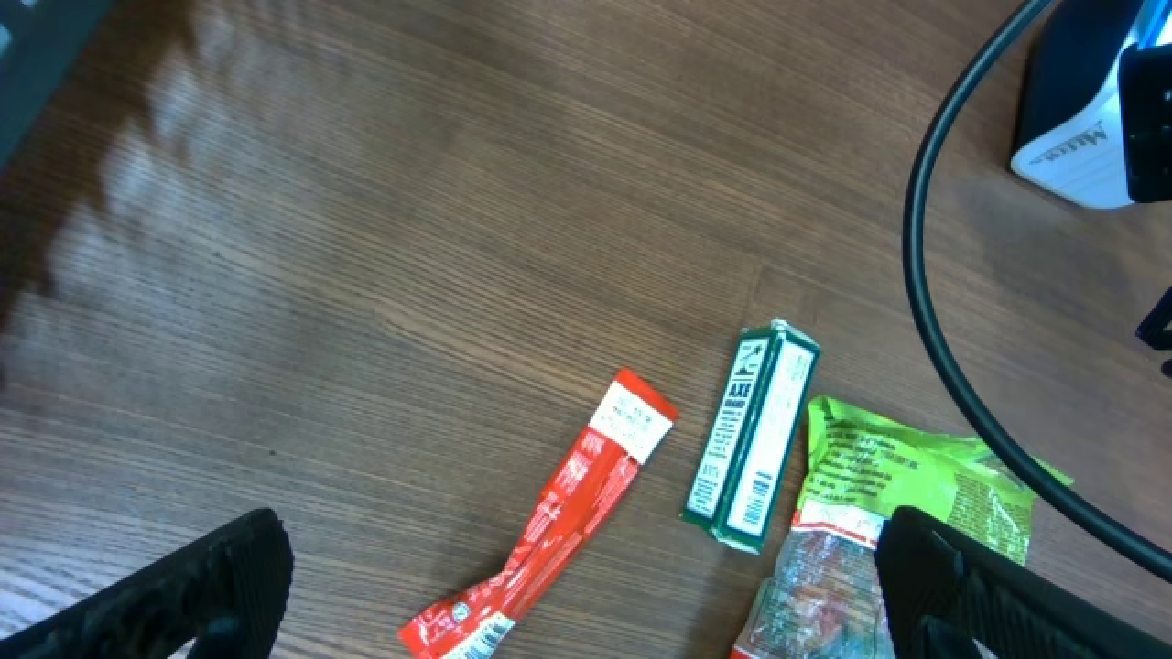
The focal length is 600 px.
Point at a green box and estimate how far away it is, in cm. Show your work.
Pixel: (775, 359)
Edge pixels: (719, 538), (790, 326)
Apparent size = sqrt((790 - 719)^2 + (538 - 326)^2) = 224 px
Real size ≈ 9.6 cm
Depth = focal length * real size / apparent size = 600 * 9.6 / 224 = 25.7 cm
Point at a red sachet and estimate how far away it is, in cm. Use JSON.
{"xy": [462, 625], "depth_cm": 23.6}
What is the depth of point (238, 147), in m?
0.24
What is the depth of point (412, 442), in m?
0.25
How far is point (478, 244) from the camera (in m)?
0.27
